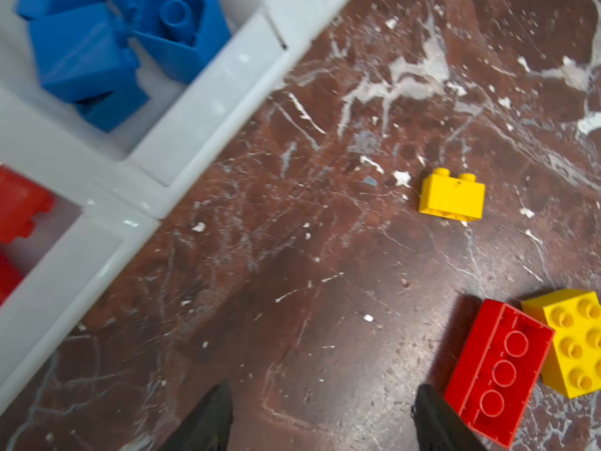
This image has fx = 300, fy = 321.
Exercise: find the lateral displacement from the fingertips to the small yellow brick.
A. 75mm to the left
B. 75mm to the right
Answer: B
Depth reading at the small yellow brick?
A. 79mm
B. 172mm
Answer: B
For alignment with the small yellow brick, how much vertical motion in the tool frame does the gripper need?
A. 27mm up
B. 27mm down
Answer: A
